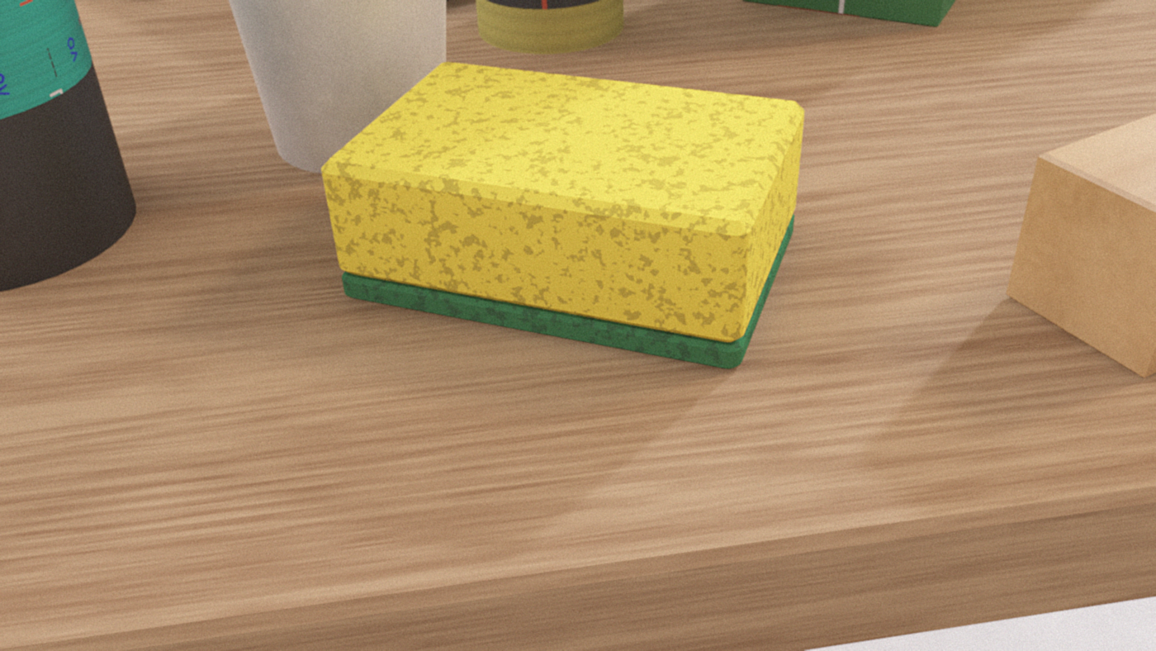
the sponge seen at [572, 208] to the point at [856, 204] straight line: 94 mm.
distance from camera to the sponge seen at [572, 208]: 211 mm.
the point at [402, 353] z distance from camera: 229 mm.
